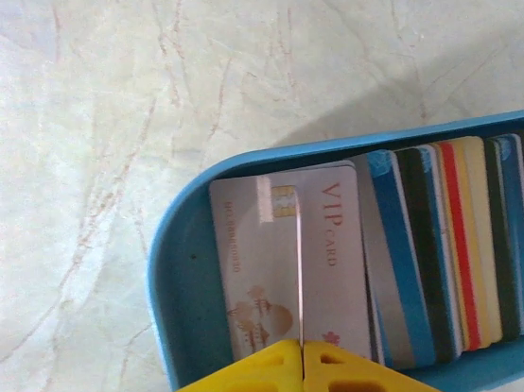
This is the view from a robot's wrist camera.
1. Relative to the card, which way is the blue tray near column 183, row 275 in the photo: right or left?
Left.
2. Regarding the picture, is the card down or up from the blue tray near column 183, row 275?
Up.
